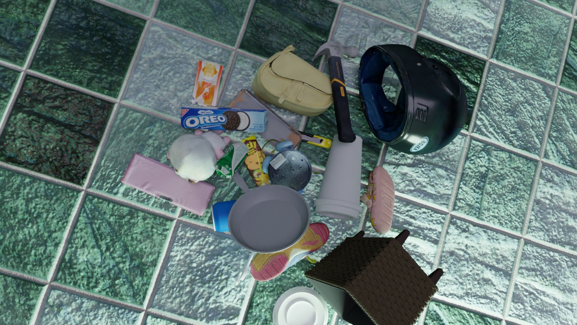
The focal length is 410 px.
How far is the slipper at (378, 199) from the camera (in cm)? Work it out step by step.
Edges: (382, 167), (375, 230)
Actual span across the view ≈ 17.8 cm
Span in pixels = √((382 − 375)² + (230 − 167)²) = 63 px
Depth = focal length × actual span ÷ span in pixels = 410 × 17.8 ÷ 63 = 115.8 cm
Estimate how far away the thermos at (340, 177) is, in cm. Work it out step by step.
Edges: (337, 135), (332, 218)
Actual span across the view ≈ 22.9 cm
Span in pixels = √((337 − 332)² + (218 − 135)²) = 83 px
Depth = focal length × actual span ÷ span in pixels = 410 × 22.9 ÷ 83 = 113.1 cm
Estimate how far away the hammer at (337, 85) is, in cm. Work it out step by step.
Edges: (341, 44), (339, 141)
Actual span across the view ≈ 26.4 cm
Span in pixels = √((341 − 339)² + (141 − 44)²) = 97 px
Depth = focal length × actual span ÷ span in pixels = 410 × 26.4 ÷ 97 = 111.6 cm
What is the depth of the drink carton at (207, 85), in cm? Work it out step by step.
Edges: (210, 61), (203, 105)
Actual span across the view ≈ 12.3 cm
Span in pixels = √((210 − 203)² + (105 − 61)²) = 45 px
Depth = focal length × actual span ÷ span in pixels = 410 × 12.3 ÷ 45 = 112.1 cm
